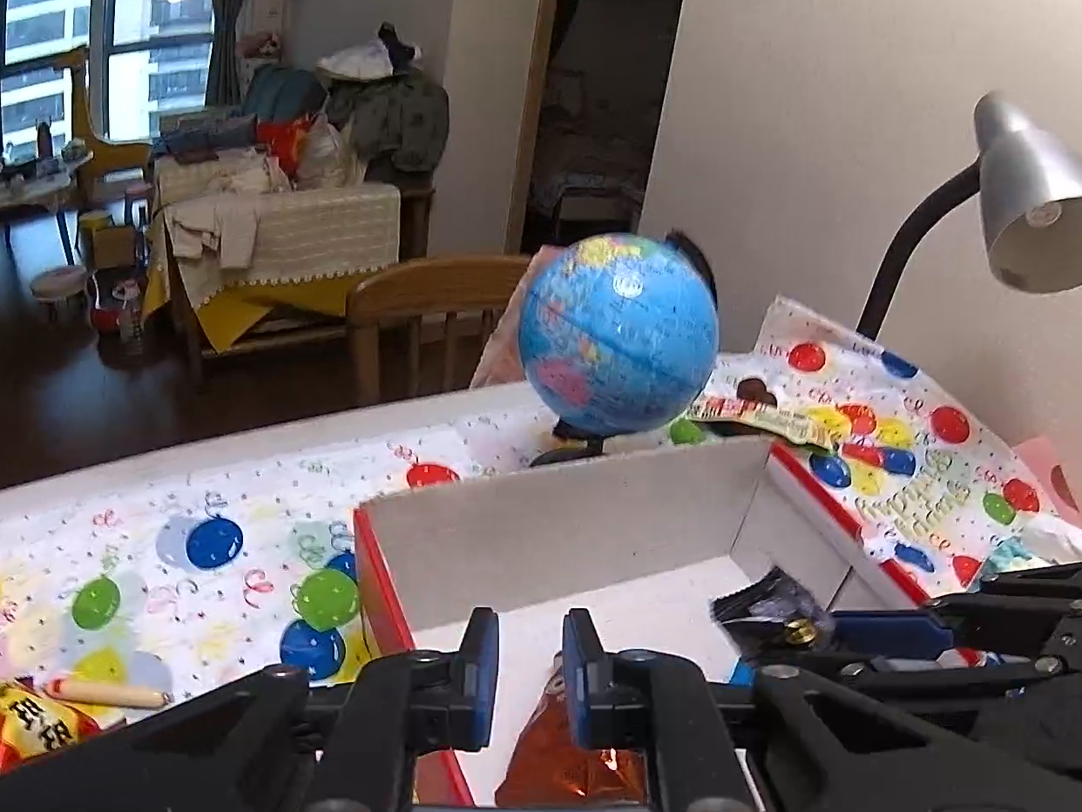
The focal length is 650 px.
1. Say whether the box at (580,524) appears up or down from the globe at (615,333) in the image.
down
2. Can you confirm whether the globe at (615,333) is narrower than 200 mm?
Yep.
